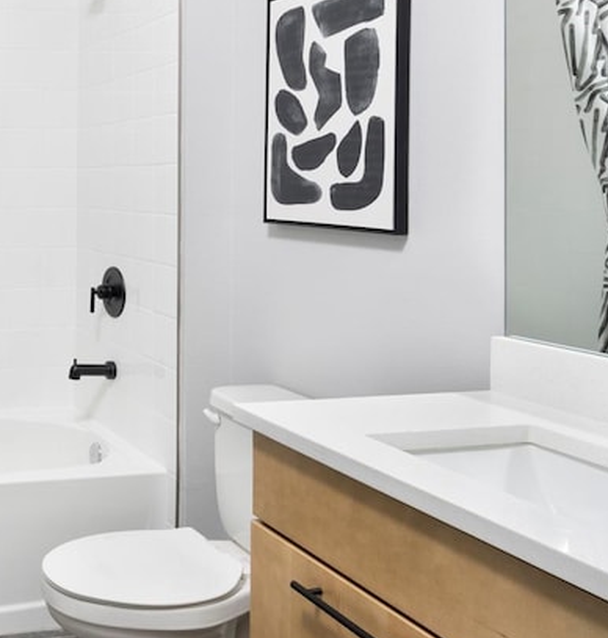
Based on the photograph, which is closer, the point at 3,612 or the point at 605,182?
the point at 605,182

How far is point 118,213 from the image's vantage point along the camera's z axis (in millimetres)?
4015

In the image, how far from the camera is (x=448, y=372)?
2492mm

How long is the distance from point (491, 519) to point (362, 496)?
35 cm

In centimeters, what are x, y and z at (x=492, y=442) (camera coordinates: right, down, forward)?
(29, 19, 193)

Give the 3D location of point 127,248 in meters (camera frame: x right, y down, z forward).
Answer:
(-0.56, -0.22, 3.93)

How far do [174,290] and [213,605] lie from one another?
3.82 ft

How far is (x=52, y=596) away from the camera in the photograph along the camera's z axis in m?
2.63

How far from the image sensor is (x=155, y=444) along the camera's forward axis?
3697 mm

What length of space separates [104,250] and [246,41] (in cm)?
111

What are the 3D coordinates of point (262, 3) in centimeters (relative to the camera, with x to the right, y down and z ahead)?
(-11, -81, 324)

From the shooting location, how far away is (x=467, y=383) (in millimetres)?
2434

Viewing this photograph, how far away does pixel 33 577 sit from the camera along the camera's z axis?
349 centimetres

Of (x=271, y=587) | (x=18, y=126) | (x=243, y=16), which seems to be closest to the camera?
(x=271, y=587)

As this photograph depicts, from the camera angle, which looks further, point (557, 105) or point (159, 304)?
point (159, 304)

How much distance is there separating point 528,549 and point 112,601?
1462 mm

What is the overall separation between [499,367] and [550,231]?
10.1 inches

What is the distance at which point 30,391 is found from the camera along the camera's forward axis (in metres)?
4.51

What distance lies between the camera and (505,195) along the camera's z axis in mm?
2283

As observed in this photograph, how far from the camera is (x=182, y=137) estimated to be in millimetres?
3480

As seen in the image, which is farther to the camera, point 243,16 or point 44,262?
point 44,262

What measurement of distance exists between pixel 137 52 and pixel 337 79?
1227 mm

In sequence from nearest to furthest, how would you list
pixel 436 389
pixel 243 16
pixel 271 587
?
pixel 271 587, pixel 436 389, pixel 243 16
